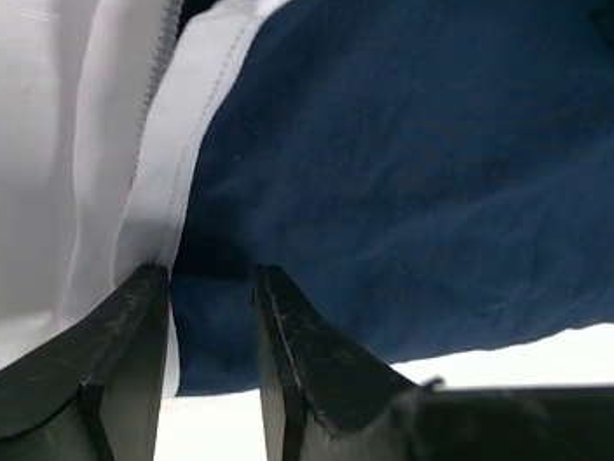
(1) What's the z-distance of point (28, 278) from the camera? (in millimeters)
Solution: 134 millimeters
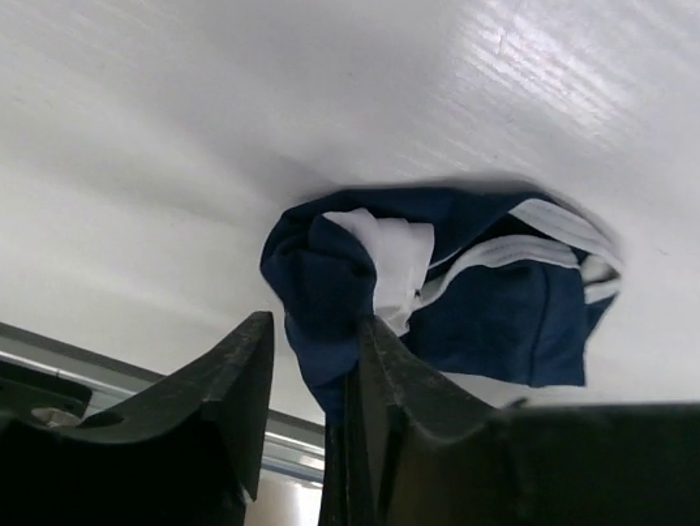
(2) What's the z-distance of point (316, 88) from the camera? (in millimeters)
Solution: 136 millimeters
